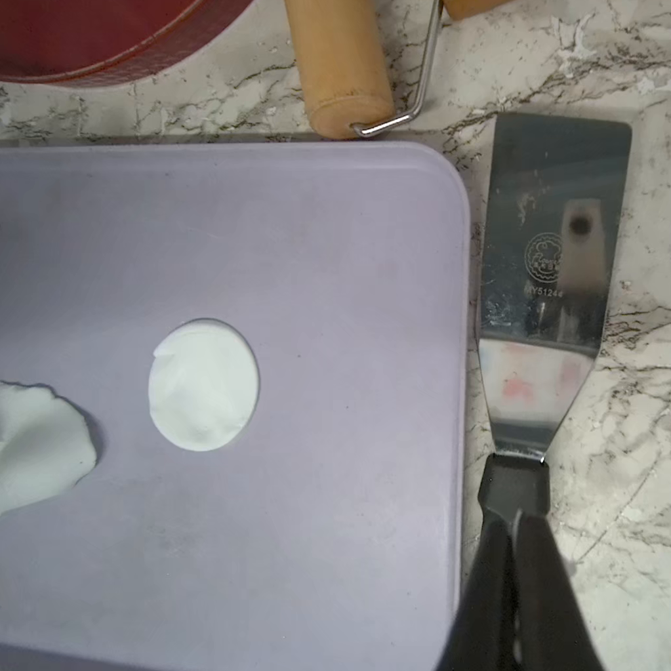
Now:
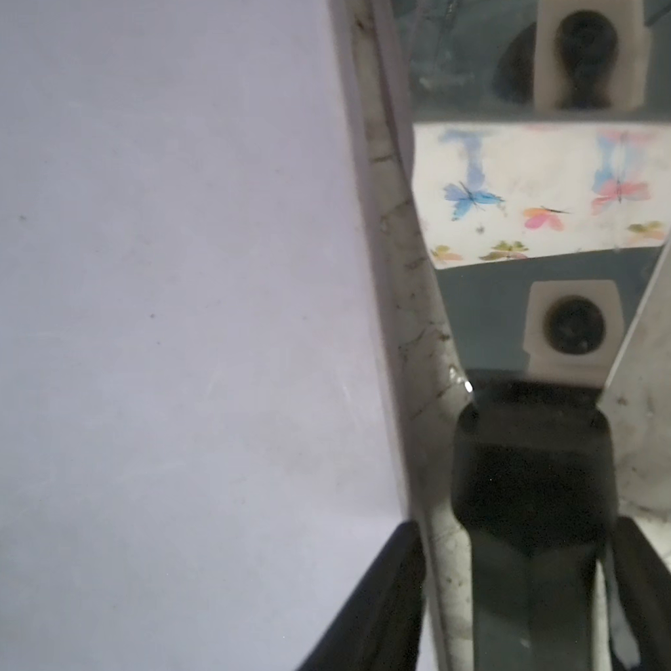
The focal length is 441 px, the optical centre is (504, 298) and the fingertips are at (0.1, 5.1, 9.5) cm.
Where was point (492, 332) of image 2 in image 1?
[509, 425]
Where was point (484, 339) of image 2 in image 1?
[505, 427]
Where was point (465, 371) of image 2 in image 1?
[493, 447]
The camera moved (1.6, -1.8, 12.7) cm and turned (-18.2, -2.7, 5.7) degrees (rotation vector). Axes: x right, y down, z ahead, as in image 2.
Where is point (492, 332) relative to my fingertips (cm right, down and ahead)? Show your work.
Match in image 1: (509, 425)
Lens distortion: small, but non-square pixels can throw off triangulation
Estimated depth ≈ 8.0 cm
Right of the camera = (x - centre x) · depth / focal length = (492 - 504) · 8.0 / 441 = -0.2 cm
Down from the camera = (y - centre y) · depth / focal length = (332 - 298) · 8.0 / 441 = 0.6 cm
From the fingertips = (right, down, depth) - fingertips = (-0.2, 0.6, 8.0) - (0.1, 5.1, 9.5) = (-0.3, -4.5, -1.5) cm
If I closed now, would that point be between the fingertips? no
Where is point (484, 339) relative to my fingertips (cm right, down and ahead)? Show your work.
Match in image 1: (505, 427)
Lens distortion: small, but non-square pixels can throw off triangulation
Estimated depth ≈ 8.1 cm
Right of the camera = (x - centre x) · depth / focal length = (484 - 504) · 8.1 / 441 = -0.4 cm
Down from the camera = (y - centre y) · depth / focal length = (339 - 298) · 8.1 / 441 = 0.8 cm
From the fingertips = (right, down, depth) - fingertips = (-0.4, 0.8, 8.1) - (0.1, 5.1, 9.5) = (-0.5, -4.3, -1.4) cm
If I closed now, would that point be between the fingertips? no
